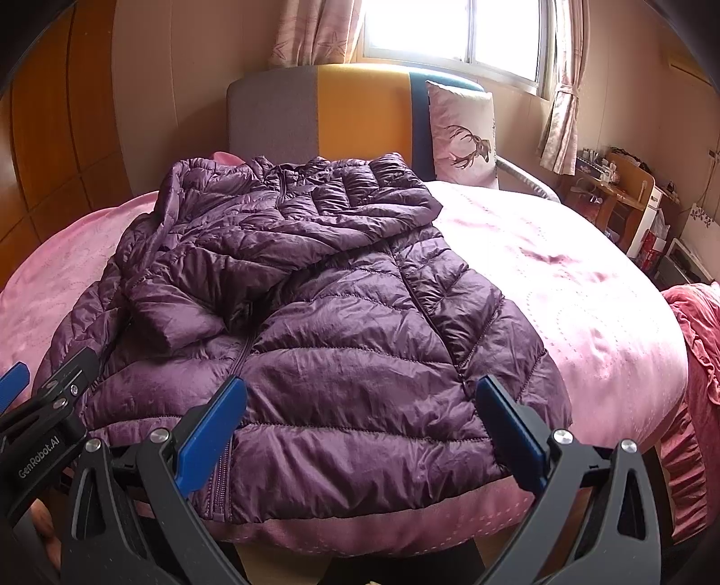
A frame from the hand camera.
Next, the distance between the spot at pixel x=538, y=393 and the spot at pixel x=453, y=313.
A) 6.7 cm
B) 10.1 cm
B

Is the spot at pixel x=273, y=474 farther from the camera than the spot at pixel x=415, y=313, or is it the other way around?
A) the spot at pixel x=415, y=313
B) the spot at pixel x=273, y=474
A

whether the spot at pixel x=538, y=393 is farther from the viewer than the spot at pixel x=269, y=326
A) No
B) Yes
A

I'd like the distance from the camera to the spot at pixel x=262, y=367.
A) 18.3 cm
B) 8.5 cm
C) 5.8 cm
D) 12.5 cm
A

quick check: the spot at pixel x=269, y=389 or the spot at pixel x=453, y=313 closer to cam?
A) the spot at pixel x=269, y=389
B) the spot at pixel x=453, y=313
A

Please estimate how far the spot at pixel x=415, y=313 lies from the spot at pixel x=273, y=474.
A) 3.8 cm
B) 1.8 cm
C) 8.0 cm
D) 16.7 cm
D

how far away is the spot at pixel x=262, y=367 from the spot at pixel x=269, y=326
A) 9.1 cm
B) 5.4 cm
B

